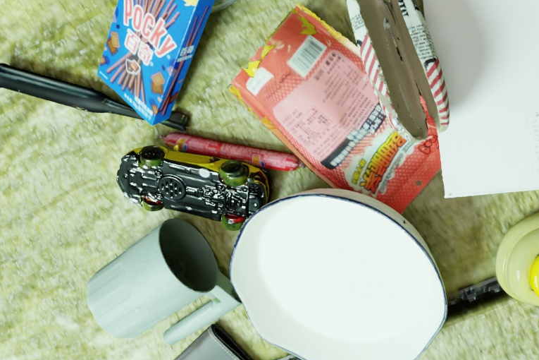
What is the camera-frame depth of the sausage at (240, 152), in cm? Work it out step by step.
Edge pixels: (163, 139), (301, 165)
Actual size across the line of sight ≈ 14.1 cm
Apparent size = √((301 − 163)² + (165 − 139)²) = 140 px
Focal length ≈ 650 px
Distance from the camera = focal length × actual size / apparent size = 650 × 14.1 / 140 = 65.5 cm
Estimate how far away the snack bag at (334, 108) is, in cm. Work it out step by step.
Edge pixels: (266, 40), (421, 191)
Actual size across the line of sight ≈ 20.3 cm
Apparent size = √((421 − 266)² + (191 − 40)²) = 216 px
Distance from the camera = focal length × actual size / apparent size = 650 × 20.3 / 216 = 61.1 cm
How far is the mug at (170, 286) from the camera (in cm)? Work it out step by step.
Edge pixels: (99, 324), (211, 249)
Actual size across the line of sight ≈ 13.9 cm
Apparent size = √((211 − 99)² + (324 − 249)²) = 135 px
Distance from the camera = focal length × actual size / apparent size = 650 × 13.9 / 135 = 66.9 cm
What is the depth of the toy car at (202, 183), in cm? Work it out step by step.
Edge pixels: (119, 167), (266, 203)
Actual size across the line of sight ≈ 15.2 cm
Apparent size = √((266 − 119)² + (203 − 167)²) = 151 px
Distance from the camera = focal length × actual size / apparent size = 650 × 15.2 / 151 = 65.4 cm
